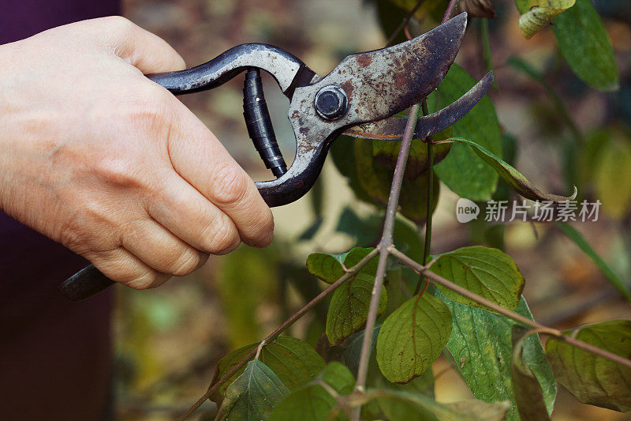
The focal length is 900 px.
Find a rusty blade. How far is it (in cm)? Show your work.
Pixel: (397, 73)
Endpoints: (341, 120), (464, 33)
Span in the image = √((464 − 341)² + (120 − 33)²) = 151 px
Actual span ≈ 6.7 cm
Distance from the camera = focal length × actual span / span in the image = 900 × 6.7 / 151 = 39.9 cm
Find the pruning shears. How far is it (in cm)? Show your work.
Pixel: (324, 107)
Endpoints: (59, 287), (460, 44)
Span in the image = √((460 − 59)² + (287 − 44)²) = 469 px
Actual span ≈ 21.8 cm
Distance from the camera = focal length × actual span / span in the image = 900 × 21.8 / 469 = 41.8 cm
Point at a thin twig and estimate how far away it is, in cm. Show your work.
Pixel: (386, 246)
Endpoints: (357, 416), (416, 103)
Span in the image = √((416 − 357)² + (416 − 103)²) = 319 px
Actual span ≈ 12.2 cm
Distance from the camera = focal length × actual span / span in the image = 900 × 12.2 / 319 = 34.4 cm
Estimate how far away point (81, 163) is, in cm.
39.6
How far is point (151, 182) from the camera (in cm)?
40.0
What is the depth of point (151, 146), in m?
0.400
